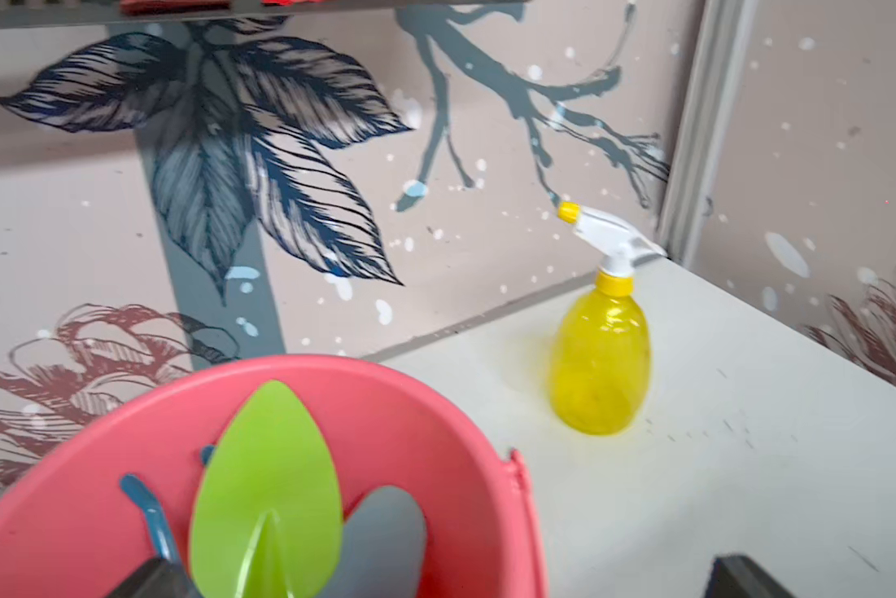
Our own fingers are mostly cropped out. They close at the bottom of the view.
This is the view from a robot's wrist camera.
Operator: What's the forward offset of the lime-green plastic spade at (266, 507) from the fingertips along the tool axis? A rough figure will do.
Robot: approx. 13 centimetres
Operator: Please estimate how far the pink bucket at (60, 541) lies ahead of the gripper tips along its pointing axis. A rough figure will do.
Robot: approx. 9 centimetres
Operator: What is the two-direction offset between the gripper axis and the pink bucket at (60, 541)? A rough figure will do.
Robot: left 16 centimetres, then down 11 centimetres
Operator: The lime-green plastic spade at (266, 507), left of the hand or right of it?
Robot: left
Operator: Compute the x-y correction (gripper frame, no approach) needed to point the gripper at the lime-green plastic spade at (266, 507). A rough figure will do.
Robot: left 9 centimetres, then down 14 centimetres
